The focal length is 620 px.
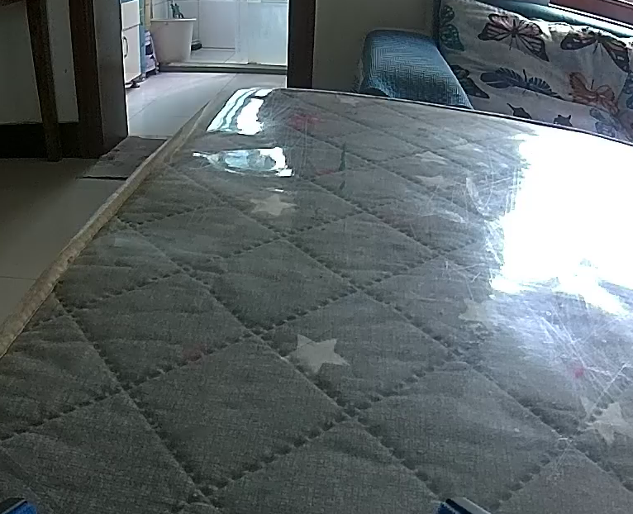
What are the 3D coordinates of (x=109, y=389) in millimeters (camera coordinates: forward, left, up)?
(170, 60, -38)

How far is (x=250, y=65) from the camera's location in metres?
3.578

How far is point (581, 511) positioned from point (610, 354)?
8.1 centimetres

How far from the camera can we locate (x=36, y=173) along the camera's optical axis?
1971 mm

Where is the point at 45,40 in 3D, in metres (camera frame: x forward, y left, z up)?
(1.891, 0.903, 0.780)

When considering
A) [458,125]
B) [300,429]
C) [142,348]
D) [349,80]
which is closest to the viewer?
[300,429]

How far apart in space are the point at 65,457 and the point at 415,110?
1.292 ft

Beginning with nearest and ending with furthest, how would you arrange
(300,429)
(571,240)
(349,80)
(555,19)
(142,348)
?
(300,429) < (142,348) < (571,240) < (555,19) < (349,80)

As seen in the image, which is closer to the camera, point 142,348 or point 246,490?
point 246,490

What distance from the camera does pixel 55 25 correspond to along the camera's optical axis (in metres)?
1.891

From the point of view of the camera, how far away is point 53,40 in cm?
192.0

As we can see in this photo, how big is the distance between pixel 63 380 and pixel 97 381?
11mm

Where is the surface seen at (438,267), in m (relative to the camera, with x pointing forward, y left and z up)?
(0.251, -0.050, -0.003)

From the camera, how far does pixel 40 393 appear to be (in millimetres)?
165

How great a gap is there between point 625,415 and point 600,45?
1.709 metres

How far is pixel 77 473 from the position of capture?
14.1 centimetres

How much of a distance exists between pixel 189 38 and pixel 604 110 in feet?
8.997

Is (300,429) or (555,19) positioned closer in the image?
(300,429)

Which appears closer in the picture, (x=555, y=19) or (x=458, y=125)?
(x=458, y=125)

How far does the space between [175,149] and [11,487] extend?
250mm

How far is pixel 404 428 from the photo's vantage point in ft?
0.547

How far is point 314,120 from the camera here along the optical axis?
42.2 centimetres

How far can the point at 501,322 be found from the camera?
8.61 inches
